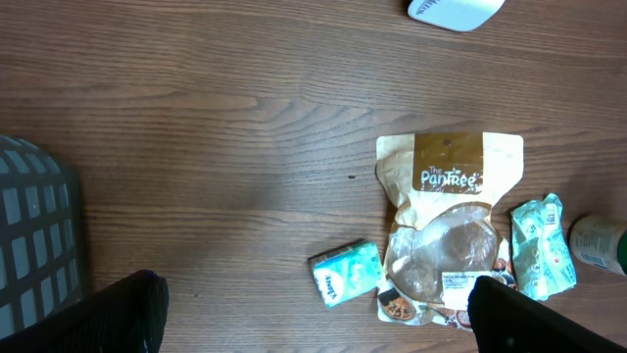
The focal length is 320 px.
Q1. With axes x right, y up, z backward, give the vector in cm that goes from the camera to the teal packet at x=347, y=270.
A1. (3.4, -10.1, -34.7)

